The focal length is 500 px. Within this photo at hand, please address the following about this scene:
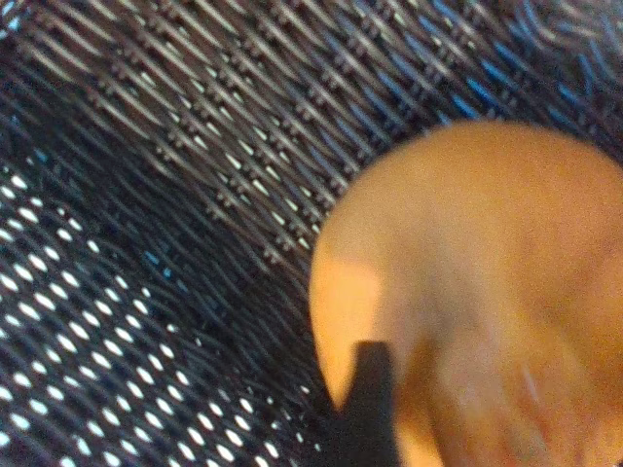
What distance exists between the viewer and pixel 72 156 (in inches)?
6.97

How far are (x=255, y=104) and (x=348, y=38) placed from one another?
3.7 cm

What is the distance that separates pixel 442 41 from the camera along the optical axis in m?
0.161

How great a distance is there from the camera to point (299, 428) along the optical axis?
18.2cm

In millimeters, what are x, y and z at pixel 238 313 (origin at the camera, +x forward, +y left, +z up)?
(180, 27, -33)

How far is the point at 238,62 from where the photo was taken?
0.548 feet

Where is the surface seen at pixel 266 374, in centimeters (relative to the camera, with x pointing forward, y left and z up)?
(18.2, 1.7, -5.5)

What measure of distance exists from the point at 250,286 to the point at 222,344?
2.4 cm

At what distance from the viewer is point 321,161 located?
0.171 metres

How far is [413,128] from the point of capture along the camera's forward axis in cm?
16.7

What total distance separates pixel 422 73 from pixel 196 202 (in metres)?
0.088

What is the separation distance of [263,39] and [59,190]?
8.9 centimetres

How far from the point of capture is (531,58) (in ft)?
0.518

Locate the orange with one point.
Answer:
(477, 292)

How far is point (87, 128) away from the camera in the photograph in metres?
0.175
